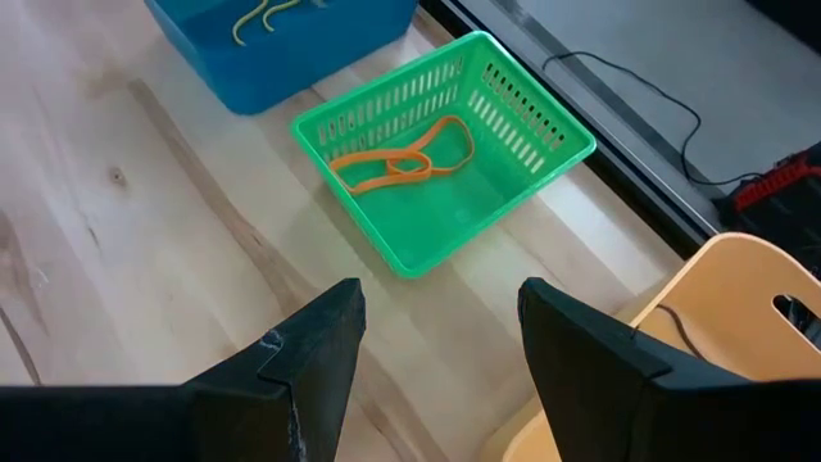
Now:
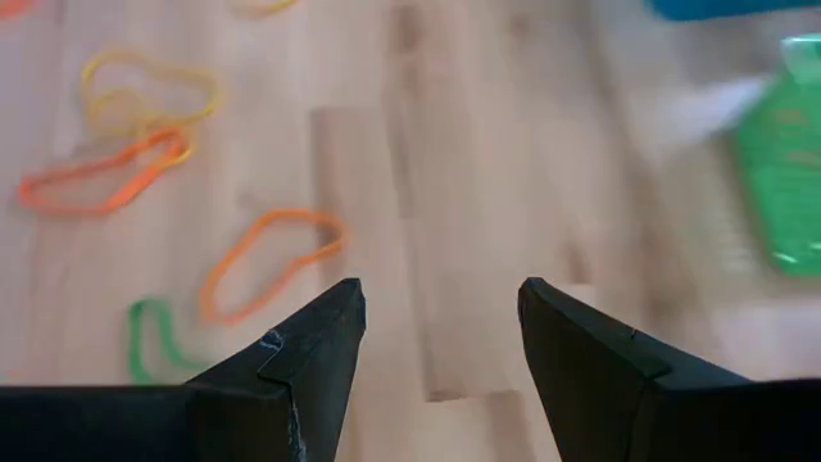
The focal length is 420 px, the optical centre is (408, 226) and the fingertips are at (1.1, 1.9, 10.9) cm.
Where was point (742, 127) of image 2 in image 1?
[327, 179]
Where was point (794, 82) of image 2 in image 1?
[320, 146]
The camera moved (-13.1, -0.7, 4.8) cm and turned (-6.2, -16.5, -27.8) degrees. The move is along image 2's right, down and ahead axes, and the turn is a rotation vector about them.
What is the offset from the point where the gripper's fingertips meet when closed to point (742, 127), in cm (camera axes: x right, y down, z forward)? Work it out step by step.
In image 1: (327, 179)
Lens distortion: small
Without the rotation = (327, 179) rotated by (6.2, 16.5, 27.8) degrees = (487, 130)
Parallax in x = 487 - 742 = -255 px
Pixels from centre = 487 - 408 = 79 px
Depth = (focal length · move right - pixels from centre · move ahead) / parallax = (420 · (-13.1) - 79 · 4.8) / (-255) = (-5502 - 379.2) / (-255) = -5881.2 / (-255) = 23.1 cm
Right of the camera ≈ 18.7 cm
Down from the camera ≈ -5.5 cm
From the fingertips = (right, down, depth) - fingertips = (18.7, -5.5, 23.1) - (1.1, 1.9, 10.9) = (17.6, -7.4, 12.2) cm
Would closing now pinch that exact spot? no
